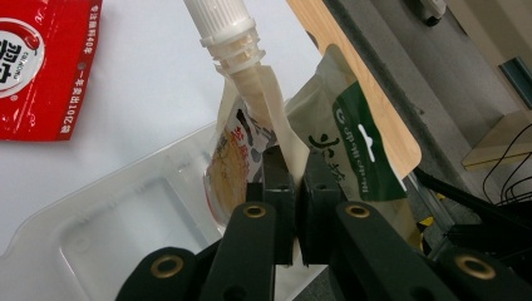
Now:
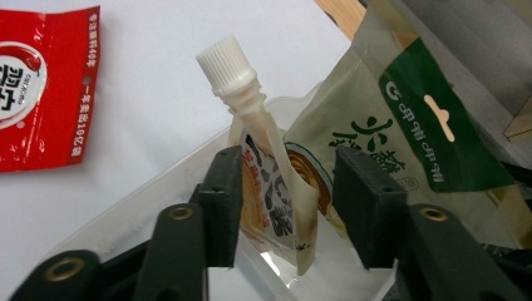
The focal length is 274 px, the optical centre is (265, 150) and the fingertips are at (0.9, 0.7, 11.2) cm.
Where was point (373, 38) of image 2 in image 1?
[329, 73]
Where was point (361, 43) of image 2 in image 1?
[322, 74]
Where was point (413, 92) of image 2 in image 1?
[353, 120]
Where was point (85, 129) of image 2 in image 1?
[76, 110]
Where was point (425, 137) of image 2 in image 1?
[359, 156]
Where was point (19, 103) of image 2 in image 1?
[15, 78]
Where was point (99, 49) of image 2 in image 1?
[97, 38]
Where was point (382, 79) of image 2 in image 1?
[334, 105]
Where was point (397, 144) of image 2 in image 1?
[340, 159]
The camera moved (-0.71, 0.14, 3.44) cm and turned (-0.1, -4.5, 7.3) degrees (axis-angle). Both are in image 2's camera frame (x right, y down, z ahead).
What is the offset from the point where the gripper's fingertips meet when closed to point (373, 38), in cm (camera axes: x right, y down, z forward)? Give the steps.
In image 1: (329, 73)
Lens distortion: small
Without the rotation = (329, 73) rotated by (0.1, 4.5, -7.3) degrees = (341, 62)
Parallax in x = 341 − 373 = -32 px
Pixels from centre = 341 − 265 = 76 px
Depth = (focal length × move right − pixels from centre × move ahead) ÷ parallax = (274 × (-0.71) − 76 × 3.44) ÷ (-32) = (-194.54 − 261.44) ÷ (-32) = -455.98 ÷ (-32) = 14.2 cm
Right of the camera = (x − centre x) × depth ÷ focal length = (373 − 265) × 14.2 ÷ 274 = 5.6 cm
Down from the camera = (y − centre y) × depth ÷ focal length = (38 − 150) × 14.2 ÷ 274 = -5.8 cm
Offset = (right, down, depth) − fingertips = (5.6, -5.8, 14.2) − (0.9, 0.7, 11.2) = (4.7, -6.5, 3.0) cm
Would the fingertips close on that exact spot? no
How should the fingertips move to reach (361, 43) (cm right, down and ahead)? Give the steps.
In image 1: (322, 74)
Lens distortion: small
Without the rotation = (322, 74) rotated by (0.1, 4.5, -7.3) degrees = (334, 64)
Parallax in x = 334 − 361 = -27 px
Pixels from centre = 334 − 265 = 69 px
Depth = (focal length × move right − pixels from centre × move ahead) ÷ parallax = (274 × (-0.71) − 69 × 3.44) ÷ (-27) = (-194.54 − 237.36) ÷ (-27) = -431.9 ÷ (-27) = 16.0 cm
Right of the camera = (x − centre x) × depth ÷ focal length = (361 − 265) × 16.0 ÷ 274 = 5.6 cm
Down from the camera = (y − centre y) × depth ÷ focal length = (43 − 150) × 16.0 ÷ 274 = -6.2 cm
Offset = (right, down, depth) − fingertips = (5.6, -6.2, 16.0) − (0.9, 0.7, 11.2) = (4.7, -6.9, 4.8) cm
Would the fingertips close on that exact spot? no
